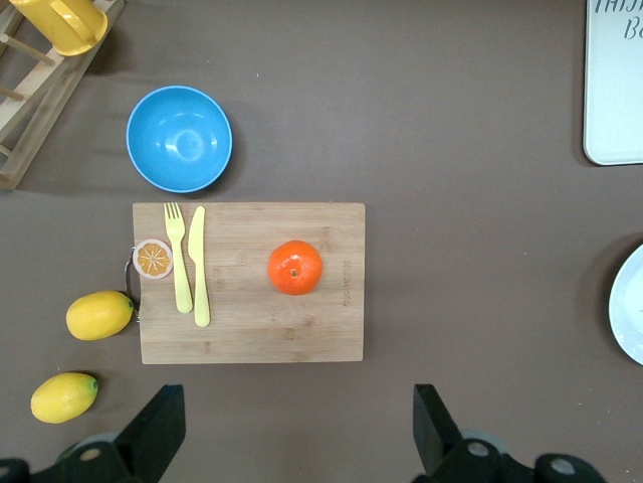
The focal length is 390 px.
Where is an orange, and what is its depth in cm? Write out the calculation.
Pixel: (295, 266)
Edge pixels: (282, 292), (307, 243)
Apparent size = sqrt((307 - 282)**2 + (292 - 243)**2) = 55 px
Physical size ~ 7.3 cm
Depth = focal length * physical size / apparent size = 390 * 7.3 / 55 = 51.8 cm
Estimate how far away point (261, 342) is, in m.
0.580
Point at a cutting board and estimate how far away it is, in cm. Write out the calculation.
Pixel: (259, 324)
Edge pixels: (141, 283), (363, 283)
Apparent size = 363 - 141 = 222 px
Physical size ~ 32.2 cm
Depth = focal length * physical size / apparent size = 390 * 32.2 / 222 = 56.6 cm
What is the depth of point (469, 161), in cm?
57.7
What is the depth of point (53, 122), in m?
0.531
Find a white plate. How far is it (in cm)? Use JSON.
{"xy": [626, 297], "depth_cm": 59.8}
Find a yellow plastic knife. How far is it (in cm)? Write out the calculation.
Pixel: (195, 242)
Edge pixels: (195, 210), (201, 326)
Apparent size = sqrt((201 - 195)**2 + (326 - 210)**2) = 116 px
Physical size ~ 16.8 cm
Depth = focal length * physical size / apparent size = 390 * 16.8 / 116 = 56.5 cm
